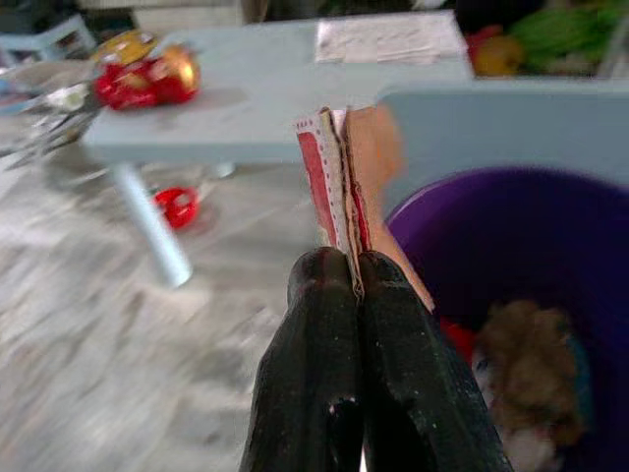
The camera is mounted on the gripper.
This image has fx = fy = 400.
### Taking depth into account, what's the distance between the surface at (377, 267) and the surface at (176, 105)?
78.9 centimeters

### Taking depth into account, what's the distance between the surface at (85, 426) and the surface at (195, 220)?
57.8 centimeters

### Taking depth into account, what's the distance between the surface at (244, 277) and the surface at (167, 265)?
19.1 centimeters

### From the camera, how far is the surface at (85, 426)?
84.2 centimeters

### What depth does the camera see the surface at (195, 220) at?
118.5 centimeters

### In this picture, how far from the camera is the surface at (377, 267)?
8.1 centimeters

